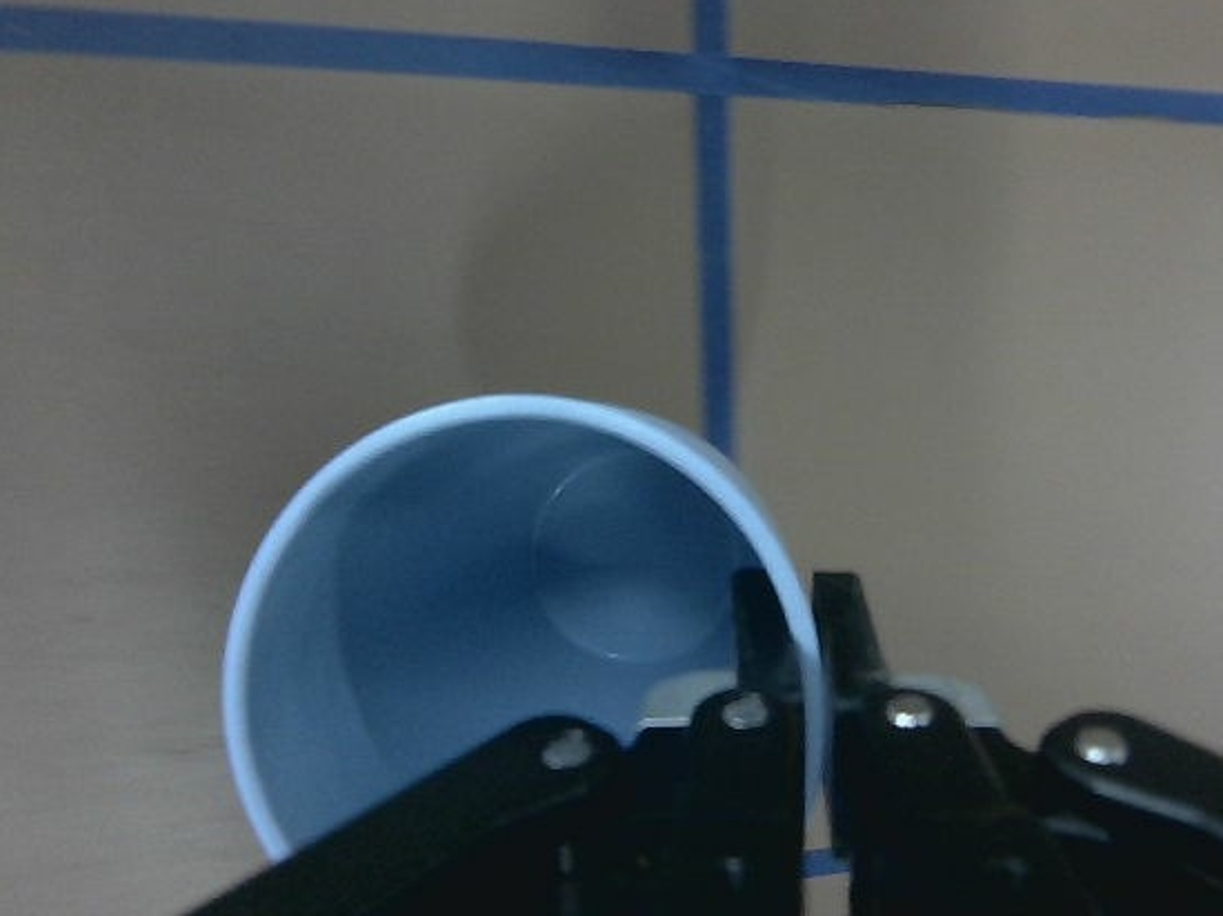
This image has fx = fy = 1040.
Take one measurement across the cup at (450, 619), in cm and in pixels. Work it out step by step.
True span ~ 8.1 cm
Edge pixels: (227, 641), (800, 585)
Apparent span = sqrt((800 - 227)**2 + (641 - 585)**2) = 576 px
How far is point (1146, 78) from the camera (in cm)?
30.5
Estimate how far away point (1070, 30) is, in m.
0.296
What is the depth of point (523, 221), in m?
0.264
